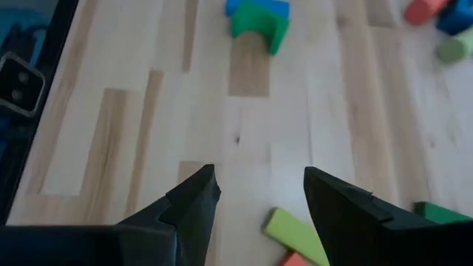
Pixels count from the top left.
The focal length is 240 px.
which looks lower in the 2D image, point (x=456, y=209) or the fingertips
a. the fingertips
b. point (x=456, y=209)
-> b.
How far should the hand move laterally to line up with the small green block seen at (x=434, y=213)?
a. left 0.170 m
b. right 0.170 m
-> b.
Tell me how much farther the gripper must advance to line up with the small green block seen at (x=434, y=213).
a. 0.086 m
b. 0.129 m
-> a.
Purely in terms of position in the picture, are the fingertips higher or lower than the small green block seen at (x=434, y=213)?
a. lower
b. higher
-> b.
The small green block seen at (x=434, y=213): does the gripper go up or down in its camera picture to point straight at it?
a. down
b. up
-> a.
